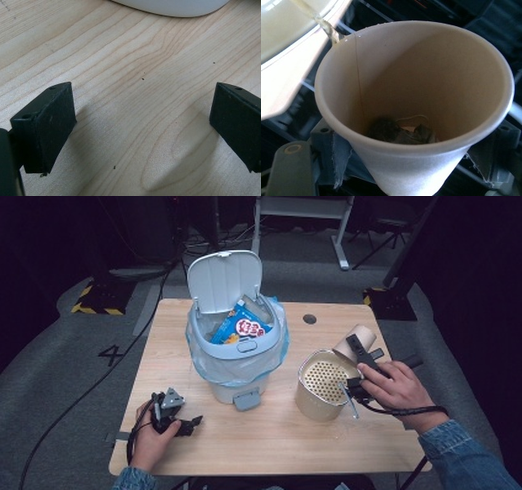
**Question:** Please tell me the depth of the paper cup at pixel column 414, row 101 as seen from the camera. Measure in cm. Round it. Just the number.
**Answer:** 13

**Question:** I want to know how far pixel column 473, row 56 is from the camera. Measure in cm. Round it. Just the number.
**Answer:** 8

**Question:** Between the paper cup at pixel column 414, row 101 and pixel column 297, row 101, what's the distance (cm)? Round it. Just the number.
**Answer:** 228

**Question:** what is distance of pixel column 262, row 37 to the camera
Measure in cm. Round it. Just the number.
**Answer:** 26

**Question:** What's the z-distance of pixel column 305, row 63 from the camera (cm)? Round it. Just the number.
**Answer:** 43

